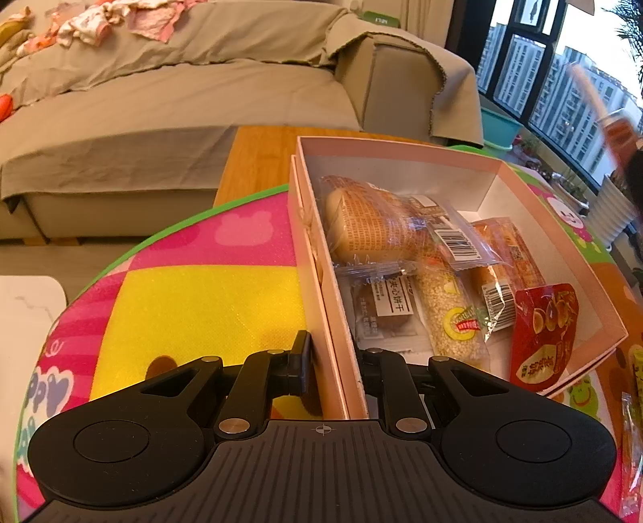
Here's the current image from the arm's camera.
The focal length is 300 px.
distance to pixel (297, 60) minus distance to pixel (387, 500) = 0.94 meters
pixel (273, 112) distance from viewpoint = 0.62 meters
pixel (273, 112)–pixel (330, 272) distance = 0.63 meters
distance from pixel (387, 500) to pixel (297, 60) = 1.27 meters
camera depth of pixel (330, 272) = 0.12 meters
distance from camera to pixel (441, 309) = 0.17 meters
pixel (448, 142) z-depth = 0.68 meters
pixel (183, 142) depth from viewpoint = 0.60 meters
